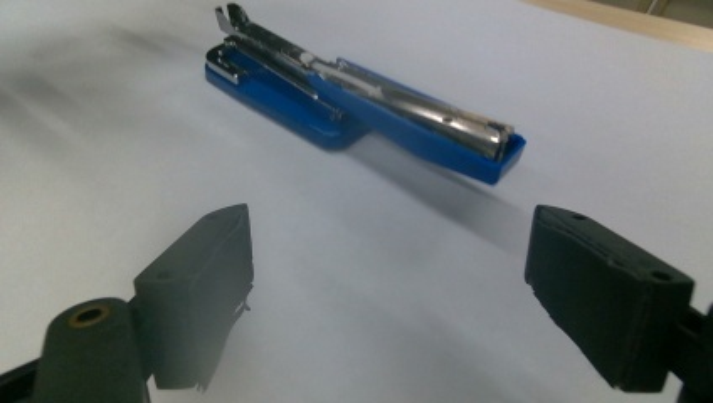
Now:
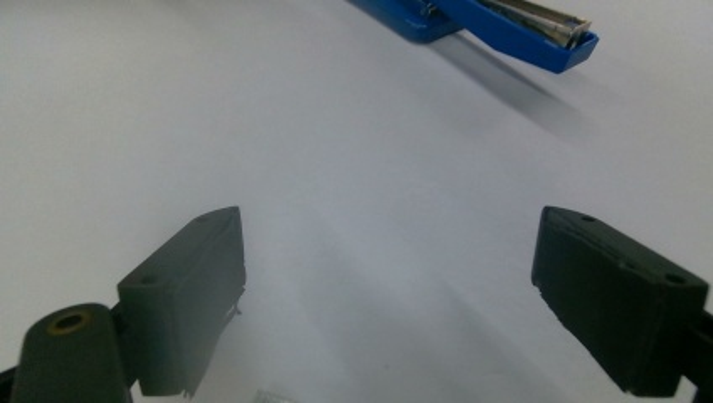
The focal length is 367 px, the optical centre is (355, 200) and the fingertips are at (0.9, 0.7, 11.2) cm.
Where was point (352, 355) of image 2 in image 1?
out of view
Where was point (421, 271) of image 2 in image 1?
out of view
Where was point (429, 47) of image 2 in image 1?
[347, 155]
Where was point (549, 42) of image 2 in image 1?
[475, 154]
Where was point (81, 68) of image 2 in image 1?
out of view
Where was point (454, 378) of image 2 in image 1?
out of view
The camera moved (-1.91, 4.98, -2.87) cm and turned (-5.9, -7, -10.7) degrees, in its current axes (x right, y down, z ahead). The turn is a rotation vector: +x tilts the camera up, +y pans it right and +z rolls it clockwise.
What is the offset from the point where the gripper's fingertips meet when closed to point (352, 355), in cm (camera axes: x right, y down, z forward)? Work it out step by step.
In image 1: out of view, so can't triangulate
Depth: about 12.2 cm
Right of the camera = (x - centre x) * depth / focal length = (352 - 355) * 12.2 / 367 = -0.1 cm
Down from the camera = (y - centre y) * depth / focal length = (355 - 200) * 12.2 / 367 = 5.2 cm
From the fingertips = (right, down, depth) - fingertips = (-0.1, 5.2, 12.2) - (0.9, 0.7, 11.2) = (-1.0, 4.5, 1.0) cm
Would closing now pinch that exact spot? no
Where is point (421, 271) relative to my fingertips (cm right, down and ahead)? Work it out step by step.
In image 1: out of view, so can't triangulate
Depth: about 13.9 cm
Right of the camera = (x - centre x) * depth / focal length = (421 - 355) * 13.9 / 367 = 2.5 cm
Down from the camera = (y - centre y) * depth / focal length = (271 - 200) * 13.9 / 367 = 2.7 cm
From the fingertips = (right, down, depth) - fingertips = (2.5, 2.7, 13.9) - (0.9, 0.7, 11.2) = (1.6, 2.0, 2.7) cm
Would closing now pinch that exact spot? no
